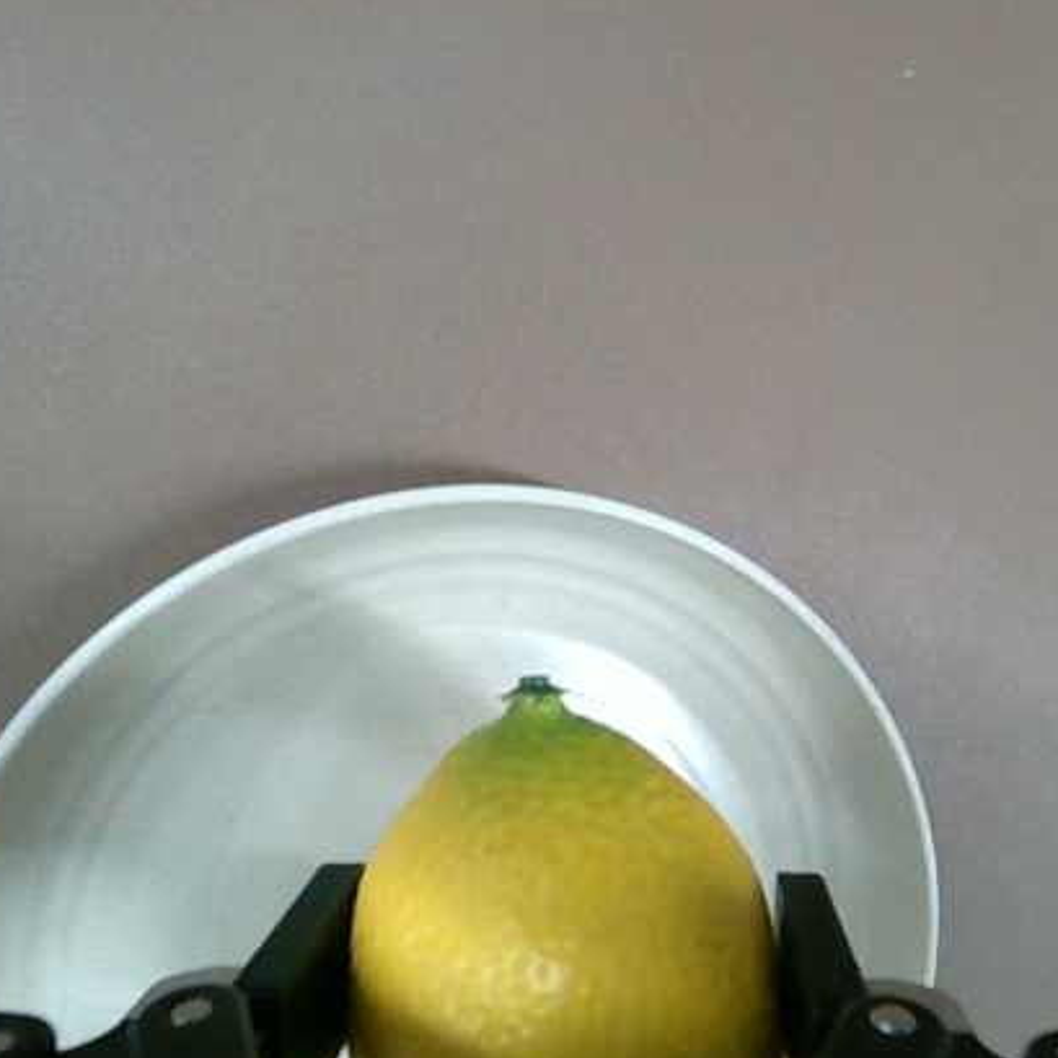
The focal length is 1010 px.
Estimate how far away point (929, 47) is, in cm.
22.8
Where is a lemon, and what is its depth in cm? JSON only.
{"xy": [560, 958], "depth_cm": 12.1}
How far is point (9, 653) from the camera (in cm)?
18.5
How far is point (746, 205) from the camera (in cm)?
21.9
